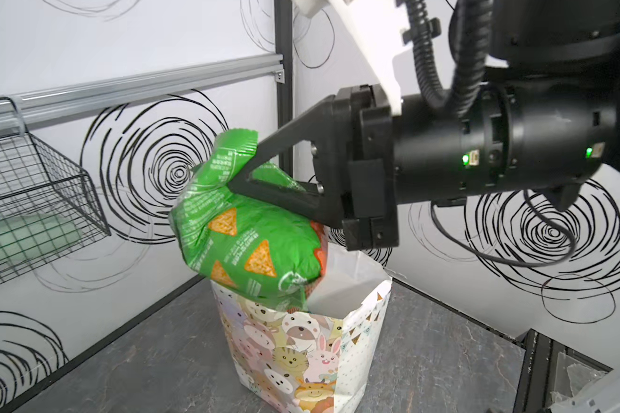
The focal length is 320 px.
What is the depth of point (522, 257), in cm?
66.8
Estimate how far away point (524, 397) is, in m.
0.605
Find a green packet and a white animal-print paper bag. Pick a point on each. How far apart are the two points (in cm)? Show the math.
Green packet: pixel (248, 243), depth ≈ 17.5 cm
White animal-print paper bag: pixel (301, 357), depth ≈ 40.7 cm
Difference in the image plane ≈ 13.9 cm
Depth difference = 40.7 - 17.5 = 23.2 cm
Total distance = √(difference in the image plane² + depth difference²) = √(13.9² + 23.2²) = 27.0 cm
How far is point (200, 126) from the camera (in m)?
0.678
